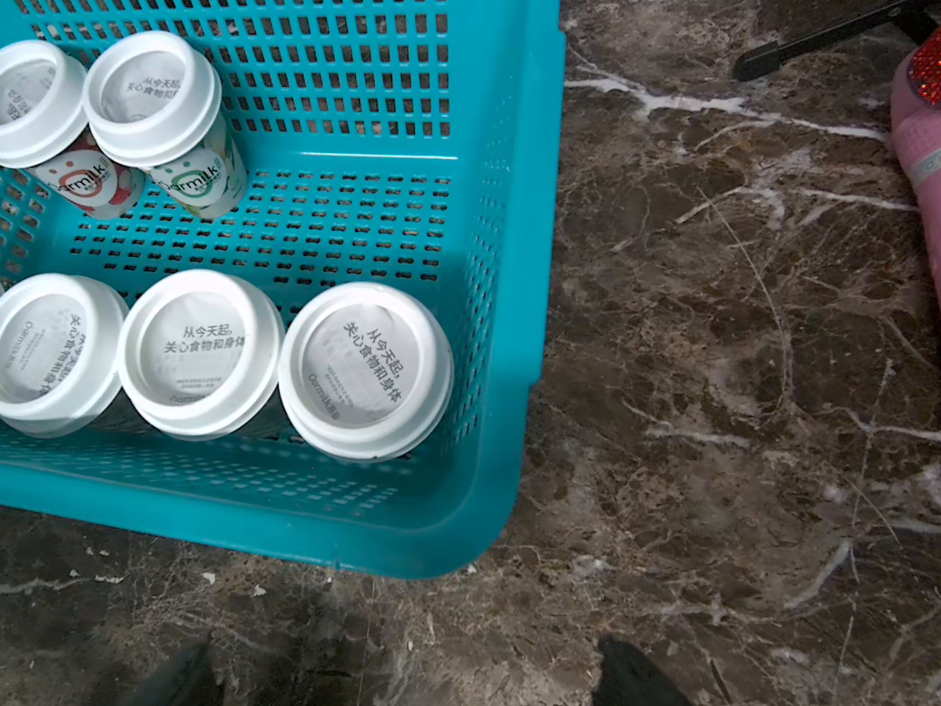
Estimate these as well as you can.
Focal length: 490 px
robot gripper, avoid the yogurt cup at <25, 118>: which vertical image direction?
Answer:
down
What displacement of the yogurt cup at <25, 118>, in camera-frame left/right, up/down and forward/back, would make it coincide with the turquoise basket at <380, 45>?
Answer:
right: 18.7 cm, then up: 4.0 cm, then forward: 0.6 cm
